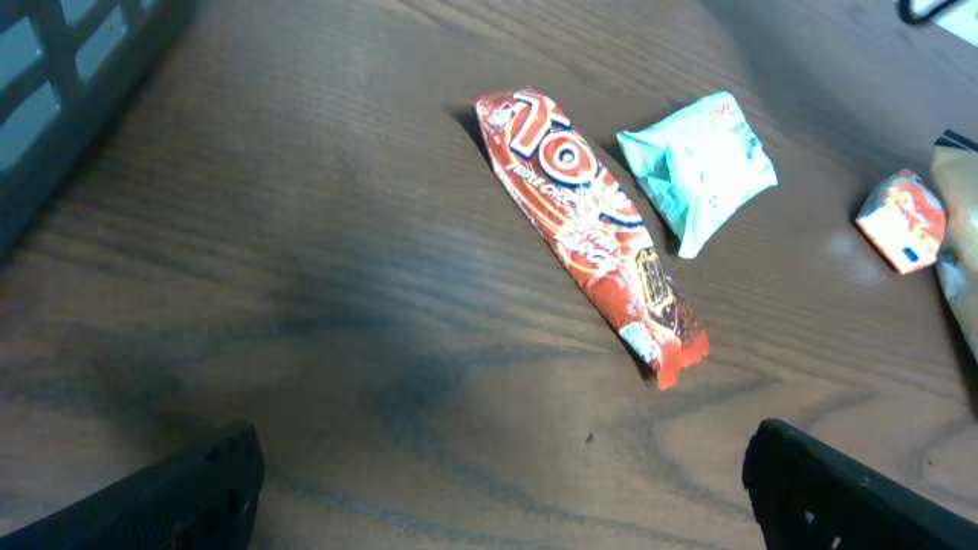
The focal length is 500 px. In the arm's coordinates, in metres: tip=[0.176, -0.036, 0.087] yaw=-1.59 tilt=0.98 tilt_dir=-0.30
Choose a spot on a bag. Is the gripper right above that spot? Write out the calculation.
Bag: at (902, 222)
Where the gripper would land: (383, 483)
Error right in the image ≈ 0.343 m
Error up in the image ≈ 0.181 m
Image right, in the arm's axes = (cos(yaw), sin(yaw)) = (cos(-1.59), sin(-1.59)) = (-0.019, -1.000)
Image up, in the arm's axes = (-sin(yaw), cos(yaw)) = (1.000, -0.019)
Move = error right · image right + error up · image up = 0.343 · (-0.019, -1.000) + 0.181 · (1.000, -0.019) = (0.174, -0.346) m
Target = tip + move = (0.176, -0.036) + (0.174, -0.346) = (0.350, -0.382) m
Length of the move = √(0.174² + (-0.346)²) = 0.387 m
Lined up (within 0.02 m)? 0.387 ≥ 0.02, so no
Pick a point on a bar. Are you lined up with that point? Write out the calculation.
Bar: at (589, 229)
Where the gripper would land: (383, 483)
Error right in the image ≈ 0.080 m
Error up in the image ≈ 0.112 m
Image right, in the arm's axes = (cos(yaw), sin(yaw)) = (cos(-1.59), sin(-1.59)) = (-0.019, -1.000)
Image up, in the arm's axes = (-sin(yaw), cos(yaw)) = (1.000, -0.019)
Move = error right · image right + error up · image up = 0.080 · (-0.019, -1.000) + 0.112 · (1.000, -0.019) = (0.110, -0.082) m
Target = tip + move = (0.176, -0.036) + (0.110, -0.082) = (0.286, -0.118) m
Length of the move = √(0.110² + (-0.082)²) = 0.137 m
Lined up (within 0.02 m)? 0.137 ≥ 0.02, so no
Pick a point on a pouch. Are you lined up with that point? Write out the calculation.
Pouch: at (696, 165)
Where the gripper would land: (383, 483)
Error right in the image ≈ 0.152 m
Error up in the image ≈ 0.169 m
Image right, in the arm's axes = (cos(yaw), sin(yaw)) = (cos(-1.59), sin(-1.59)) = (-0.019, -1.000)
Image up, in the arm's axes = (-sin(yaw), cos(yaw)) = (1.000, -0.019)
Move = error right · image right + error up · image up = 0.152 · (-0.019, -1.000) + 0.169 · (1.000, -0.019) = (0.166, -0.155) m
Target = tip + move = (0.176, -0.036) + (0.166, -0.155) = (0.342, -0.191) m
Length of the move = √(0.166² + (-0.155)²) = 0.227 m
Lined up (within 0.02 m)? 0.227 ≥ 0.02, so no
